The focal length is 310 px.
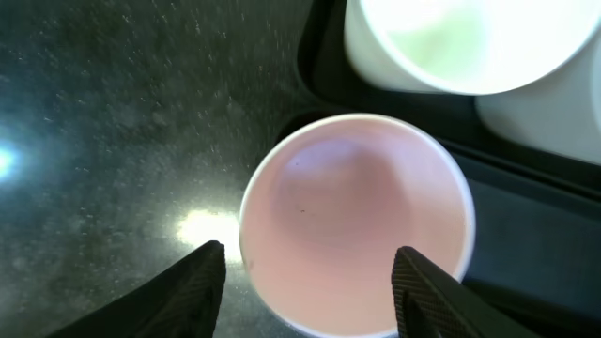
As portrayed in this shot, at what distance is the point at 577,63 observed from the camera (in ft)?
0.342

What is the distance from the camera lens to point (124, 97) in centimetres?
17.5

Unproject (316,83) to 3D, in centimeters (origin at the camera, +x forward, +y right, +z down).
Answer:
(17.4, 1.3, -5.0)

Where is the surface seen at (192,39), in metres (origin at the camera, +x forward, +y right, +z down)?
(0.173, -0.058, -0.074)

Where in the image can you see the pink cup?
[357, 211]

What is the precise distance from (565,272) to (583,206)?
4.4cm

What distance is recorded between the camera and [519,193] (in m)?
0.180

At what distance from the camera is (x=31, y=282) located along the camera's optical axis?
18.4cm

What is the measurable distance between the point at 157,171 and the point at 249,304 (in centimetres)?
10.0

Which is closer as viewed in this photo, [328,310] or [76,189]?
[328,310]

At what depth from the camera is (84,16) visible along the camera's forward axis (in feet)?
0.555

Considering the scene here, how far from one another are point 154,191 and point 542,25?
0.630 feet

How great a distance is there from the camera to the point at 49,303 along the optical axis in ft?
0.610

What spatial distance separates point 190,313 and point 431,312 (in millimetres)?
62

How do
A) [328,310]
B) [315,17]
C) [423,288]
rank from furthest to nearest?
1. [315,17]
2. [328,310]
3. [423,288]

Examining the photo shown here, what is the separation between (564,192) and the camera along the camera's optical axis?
0.176 m

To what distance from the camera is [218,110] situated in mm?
177

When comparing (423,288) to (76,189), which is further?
(76,189)
